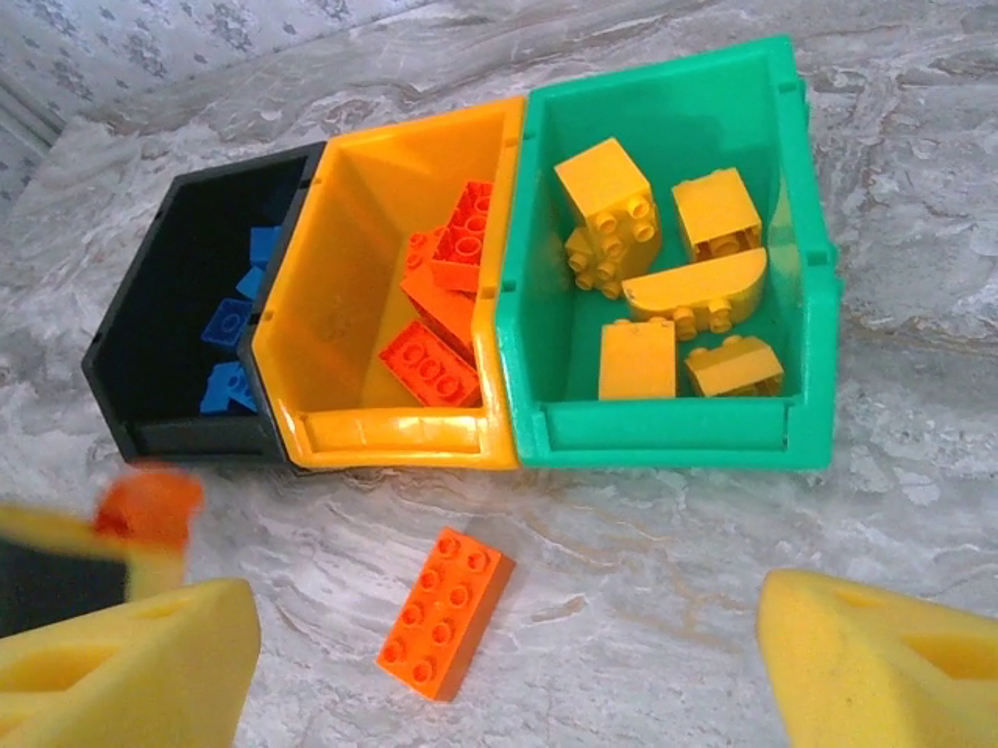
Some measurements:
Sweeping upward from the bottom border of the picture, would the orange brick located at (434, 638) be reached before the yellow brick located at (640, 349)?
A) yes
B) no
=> A)
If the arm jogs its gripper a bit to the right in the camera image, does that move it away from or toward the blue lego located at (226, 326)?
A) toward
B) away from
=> B)
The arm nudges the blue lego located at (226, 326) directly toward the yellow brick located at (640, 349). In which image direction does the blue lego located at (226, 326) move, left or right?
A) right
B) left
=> A)
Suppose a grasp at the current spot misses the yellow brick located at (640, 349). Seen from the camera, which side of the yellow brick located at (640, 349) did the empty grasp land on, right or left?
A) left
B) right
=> A)
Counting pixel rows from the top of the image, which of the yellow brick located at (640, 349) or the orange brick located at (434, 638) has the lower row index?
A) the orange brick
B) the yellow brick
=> B)
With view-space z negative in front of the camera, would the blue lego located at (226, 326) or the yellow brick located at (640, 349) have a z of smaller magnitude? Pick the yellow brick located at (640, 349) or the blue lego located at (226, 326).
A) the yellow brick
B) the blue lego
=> A)
